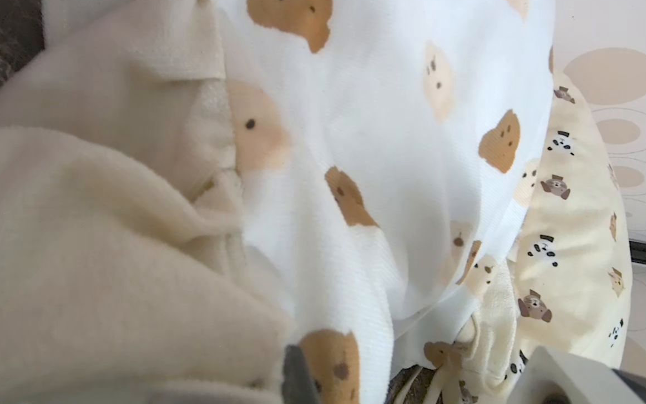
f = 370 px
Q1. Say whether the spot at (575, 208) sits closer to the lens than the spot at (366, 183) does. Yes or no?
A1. No

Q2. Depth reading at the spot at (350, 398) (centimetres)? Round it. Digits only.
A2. 12

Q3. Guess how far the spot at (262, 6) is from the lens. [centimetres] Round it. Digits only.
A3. 13

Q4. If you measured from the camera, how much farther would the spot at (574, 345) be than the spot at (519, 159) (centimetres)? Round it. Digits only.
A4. 13

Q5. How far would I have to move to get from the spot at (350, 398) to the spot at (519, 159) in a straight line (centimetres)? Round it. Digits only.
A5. 21

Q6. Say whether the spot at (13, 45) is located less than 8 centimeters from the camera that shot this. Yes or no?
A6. No

